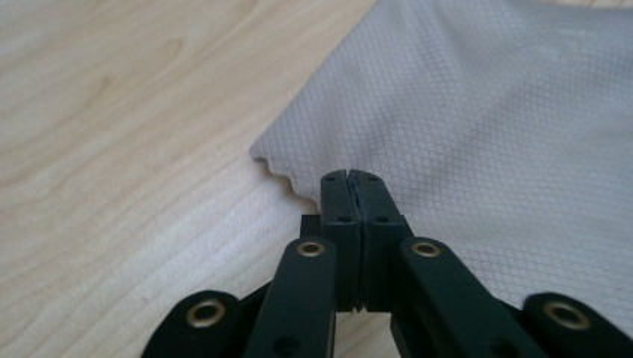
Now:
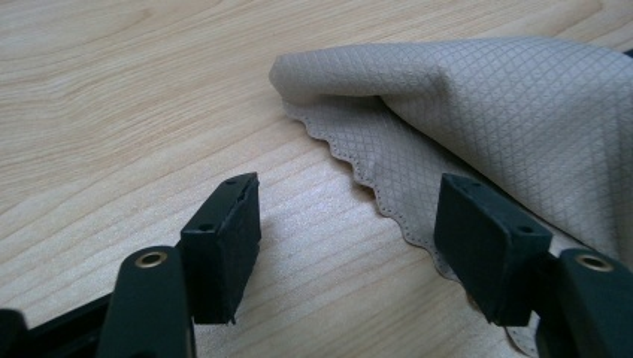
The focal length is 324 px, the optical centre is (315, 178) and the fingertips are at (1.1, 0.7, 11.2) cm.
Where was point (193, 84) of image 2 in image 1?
[169, 158]
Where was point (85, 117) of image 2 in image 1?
[76, 212]
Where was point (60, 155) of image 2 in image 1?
[62, 258]
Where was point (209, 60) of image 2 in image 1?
[179, 127]
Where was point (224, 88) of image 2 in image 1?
[200, 158]
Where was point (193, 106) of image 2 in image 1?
[174, 184]
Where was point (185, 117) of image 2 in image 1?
[169, 196]
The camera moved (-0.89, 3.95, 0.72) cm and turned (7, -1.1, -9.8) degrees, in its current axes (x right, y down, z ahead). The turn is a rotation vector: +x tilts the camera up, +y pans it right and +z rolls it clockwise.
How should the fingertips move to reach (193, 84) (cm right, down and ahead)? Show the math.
Same point in image 1: (169, 158)
Lens distortion: small
Corrected for the turn = (169, 158) rotated by (-7, 1.1, 9.8) degrees = (179, 174)
Disparity in y = 174 - 84 = 90 px
Pixels from centre = 174 - 178 = -4 px
Depth = (focal length * move down - pixels from centre * move ahead) / disparity = (324 * 3.95 - (-4) * 0.72) / 90 = (1279.8 - (-2.88)) / 90 = 1282.68 / 90 = 14.3 cm
Right of the camera = (x - centre x) * depth / focal length = (193 - 315) * 14.3 / 324 = -5.4 cm
Down from the camera = (y - centre y) * depth / focal length = (84 - 178) * 14.3 / 324 = -4.1 cm
Offset = (right, down, depth) - fingertips = (-5.4, -4.1, 14.3) - (1.1, 0.7, 11.2) = (-6.5, -4.8, 3.1) cm
Is that point where the fingertips would close? no
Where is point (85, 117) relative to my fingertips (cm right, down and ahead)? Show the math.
Same point in image 1: (76, 212)
Lens distortion: small
Corrected for the turn = (76, 212) rotated by (-7, 1.1, 9.8) degrees = (77, 211)
Disparity in y = 211 - 117 = 94 px
Pixels from centre = 211 - 178 = 33 px
Depth = (focal length * move down - pixels from centre * move ahead) / disparity = (324 * 3.95 - 33 * 0.72) / 94 = (1279.8 - 23.76) / 94 = 1256.04 / 94 = 13.4 cm
Right of the camera = (x - centre x) * depth / focal length = (85 - 315) * 13.4 / 324 = -9.5 cm
Down from the camera = (y - centre y) * depth / focal length = (117 - 178) * 13.4 / 324 = -2.5 cm
Offset = (right, down, depth) - fingertips = (-9.5, -2.5, 13.4) - (1.1, 0.7, 11.2) = (-10.6, -3.2, 2.2) cm
Is that point where the fingertips would close? no
